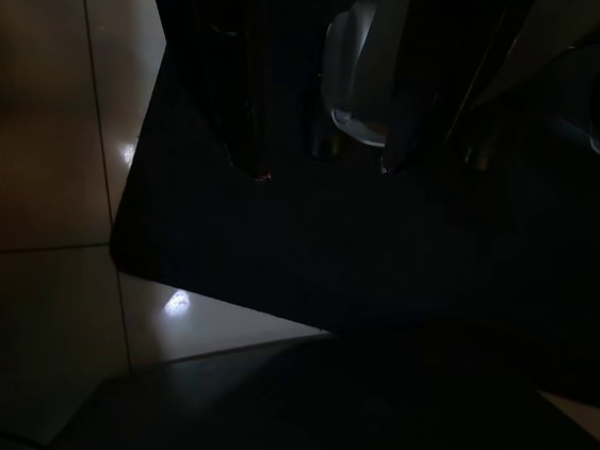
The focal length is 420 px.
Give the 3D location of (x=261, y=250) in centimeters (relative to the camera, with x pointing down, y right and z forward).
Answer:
(4.0, -6.1, 67.8)

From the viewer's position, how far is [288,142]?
653 millimetres

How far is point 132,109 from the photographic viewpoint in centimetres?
63.1

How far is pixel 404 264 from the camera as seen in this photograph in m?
0.688

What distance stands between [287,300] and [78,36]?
19.73 inches

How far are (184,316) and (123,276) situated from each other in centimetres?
11.4

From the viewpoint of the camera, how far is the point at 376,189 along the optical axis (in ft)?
2.199

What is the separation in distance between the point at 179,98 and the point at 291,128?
0.172 m

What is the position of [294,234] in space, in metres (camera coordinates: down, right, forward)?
(0.015, -0.009, 0.676)

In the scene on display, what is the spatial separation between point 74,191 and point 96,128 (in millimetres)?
99

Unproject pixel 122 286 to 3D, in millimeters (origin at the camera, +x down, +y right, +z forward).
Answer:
(95, -276, 654)

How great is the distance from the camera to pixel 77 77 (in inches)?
24.19

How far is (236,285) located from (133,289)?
159 mm

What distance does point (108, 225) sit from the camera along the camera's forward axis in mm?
642

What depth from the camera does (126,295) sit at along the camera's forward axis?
0.657m

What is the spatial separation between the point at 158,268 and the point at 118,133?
0.212m

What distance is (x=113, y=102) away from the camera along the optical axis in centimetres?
62.8

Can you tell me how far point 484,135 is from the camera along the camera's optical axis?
25.22 inches
